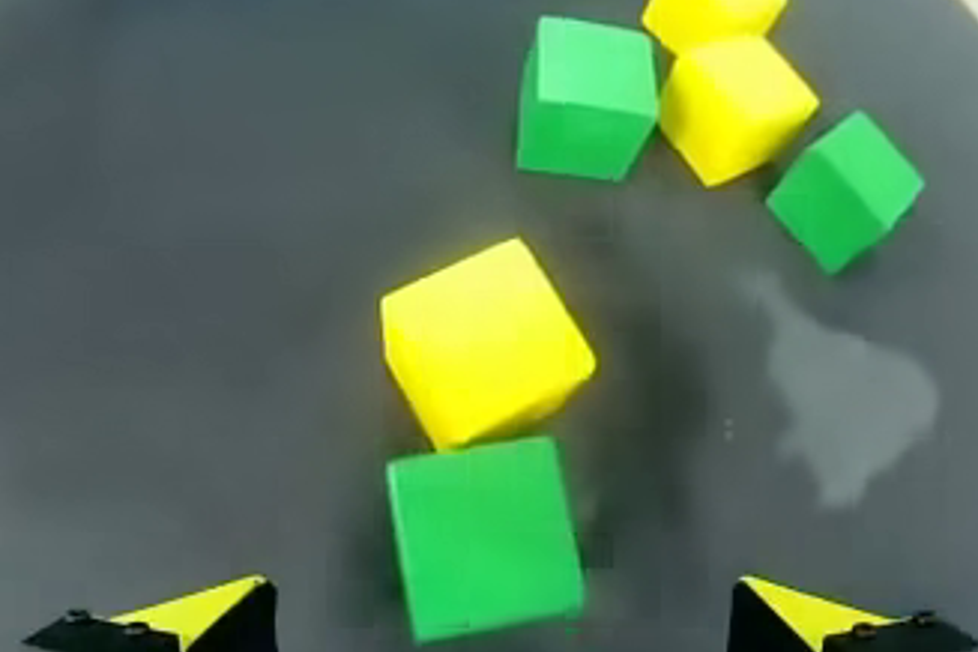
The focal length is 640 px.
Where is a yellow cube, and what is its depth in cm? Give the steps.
Position in the image: (489, 351)
Opposite edges: (446, 270), (522, 422)
Apparent size = sqrt((522 - 446)^2 + (422 - 270)^2) = 170 px
Physical size ≈ 2.9 cm
Depth = focal length * physical size / apparent size = 640 * 2.9 / 170 = 10.9 cm
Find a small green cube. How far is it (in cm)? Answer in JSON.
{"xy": [587, 91], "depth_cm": 13.1}
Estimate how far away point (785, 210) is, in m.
0.157
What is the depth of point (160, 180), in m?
0.134
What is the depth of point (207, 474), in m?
0.117
